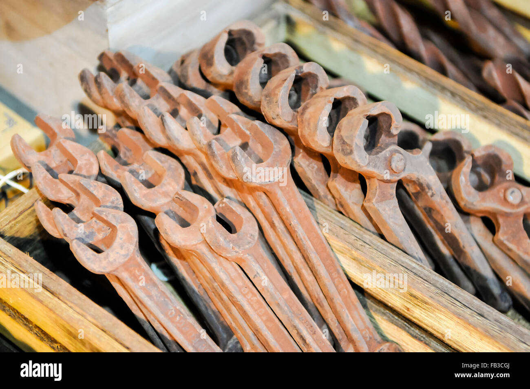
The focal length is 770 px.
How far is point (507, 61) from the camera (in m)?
0.574
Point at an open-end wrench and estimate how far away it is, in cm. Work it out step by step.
Position in the image: (303, 231)
Edges: (248, 127), (372, 349)
Size in pixels = √((372 - 248)² + (349 - 127)²) = 254 px
Real size ≈ 14.5 cm
Depth = focal length × real size / size in pixels = 770 × 14.5 / 254 = 44.0 cm
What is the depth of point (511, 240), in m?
0.488
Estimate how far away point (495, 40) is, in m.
0.573
